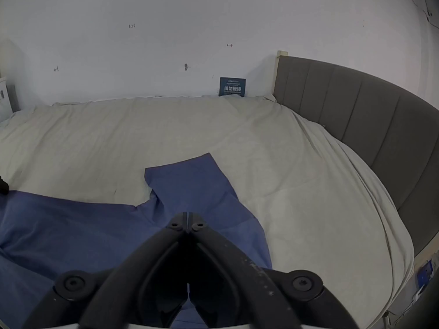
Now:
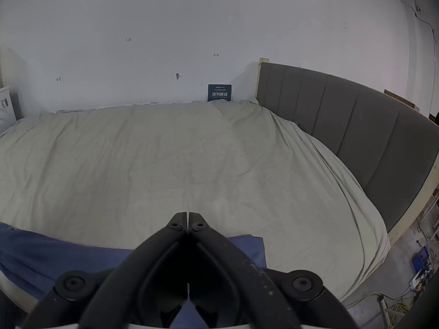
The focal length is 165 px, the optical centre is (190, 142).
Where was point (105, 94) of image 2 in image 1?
[105, 85]
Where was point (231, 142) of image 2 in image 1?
[252, 147]
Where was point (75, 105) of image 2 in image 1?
[73, 97]
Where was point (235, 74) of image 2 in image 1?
[250, 68]
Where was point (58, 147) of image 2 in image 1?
[45, 145]
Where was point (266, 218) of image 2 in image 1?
[302, 255]
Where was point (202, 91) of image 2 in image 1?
[213, 85]
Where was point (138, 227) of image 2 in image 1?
hidden
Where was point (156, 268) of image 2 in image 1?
on the gripper
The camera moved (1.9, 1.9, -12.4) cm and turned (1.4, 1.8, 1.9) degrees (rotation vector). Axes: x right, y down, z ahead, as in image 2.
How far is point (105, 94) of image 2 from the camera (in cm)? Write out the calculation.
Same point in image 1: (105, 85)
Lens distortion: too large to triangulate
Depth by eye: about 109.3 cm
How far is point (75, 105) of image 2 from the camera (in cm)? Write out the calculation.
Same point in image 1: (73, 97)
Lens distortion: too large to triangulate
Depth by eye: about 110.0 cm
